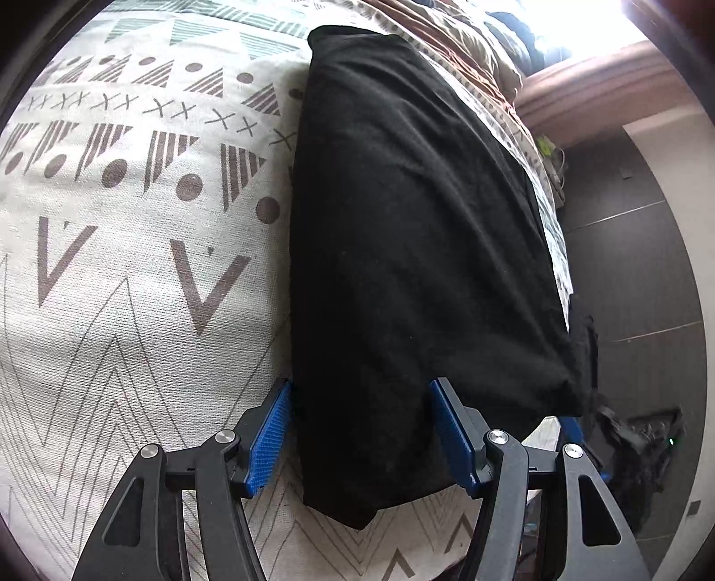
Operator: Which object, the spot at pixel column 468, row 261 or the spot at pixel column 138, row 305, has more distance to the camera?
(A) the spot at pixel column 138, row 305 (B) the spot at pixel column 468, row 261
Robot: (B) the spot at pixel column 468, row 261
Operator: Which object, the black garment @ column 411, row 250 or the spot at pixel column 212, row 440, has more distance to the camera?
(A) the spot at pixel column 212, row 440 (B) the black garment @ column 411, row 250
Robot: (B) the black garment @ column 411, row 250
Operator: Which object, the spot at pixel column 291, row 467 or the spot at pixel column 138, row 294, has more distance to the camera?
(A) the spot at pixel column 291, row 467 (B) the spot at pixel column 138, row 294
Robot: (A) the spot at pixel column 291, row 467
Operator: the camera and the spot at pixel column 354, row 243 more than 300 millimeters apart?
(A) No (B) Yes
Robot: (A) No
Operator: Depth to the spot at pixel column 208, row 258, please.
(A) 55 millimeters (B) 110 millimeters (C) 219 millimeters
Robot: (B) 110 millimeters
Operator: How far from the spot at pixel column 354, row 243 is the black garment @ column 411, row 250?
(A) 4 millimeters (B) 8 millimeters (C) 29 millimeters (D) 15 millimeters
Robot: (C) 29 millimeters
